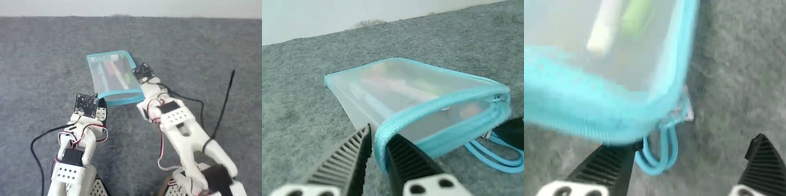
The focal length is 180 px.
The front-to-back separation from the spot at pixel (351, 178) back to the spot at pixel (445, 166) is 11.2 centimetres.
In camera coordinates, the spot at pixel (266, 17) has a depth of 35.6 centimetres.
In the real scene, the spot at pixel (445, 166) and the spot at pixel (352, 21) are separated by 34.4 centimetres, point to point.
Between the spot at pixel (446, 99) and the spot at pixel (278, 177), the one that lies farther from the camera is the spot at pixel (278, 177).
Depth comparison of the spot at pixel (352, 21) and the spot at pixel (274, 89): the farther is the spot at pixel (352, 21).
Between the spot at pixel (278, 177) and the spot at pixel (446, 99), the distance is 19.5 centimetres.
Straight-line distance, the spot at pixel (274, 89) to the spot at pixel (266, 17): 16.6 centimetres.
